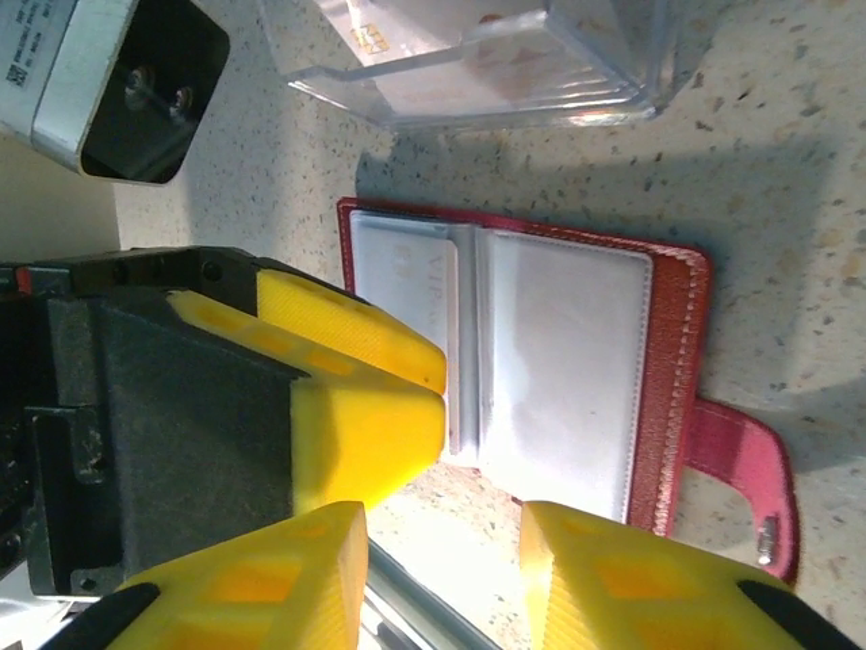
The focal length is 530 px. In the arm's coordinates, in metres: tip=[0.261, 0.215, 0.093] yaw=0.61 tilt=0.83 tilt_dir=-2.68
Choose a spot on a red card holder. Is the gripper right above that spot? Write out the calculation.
Red card holder: at (701, 434)
Where the gripper would land: (649, 391)
Offset right in the picture ≈ 0.014 m
Offset up in the picture ≈ -0.010 m
Picture right, in the arm's axes = (cos(yaw), sin(yaw)) = (cos(0.61), sin(0.61)) = (0.820, 0.573)
Picture up, in the arm's axes = (-sin(yaw), cos(yaw)) = (-0.573, 0.820)
Move = offset right × picture right + offset up × picture up = 0.014 × (0.820, 0.573) + (-0.010) × (-0.573, 0.820) = (0.017, 0.000) m
New position = tip + move = (0.261, 0.215) + (0.017, 0.000) = (0.278, 0.215) m
Distance to move = √(0.017² + 0.000²) = 0.017 m
Lined up (within 0.02 m)? 0.017 < 0.02, so yes
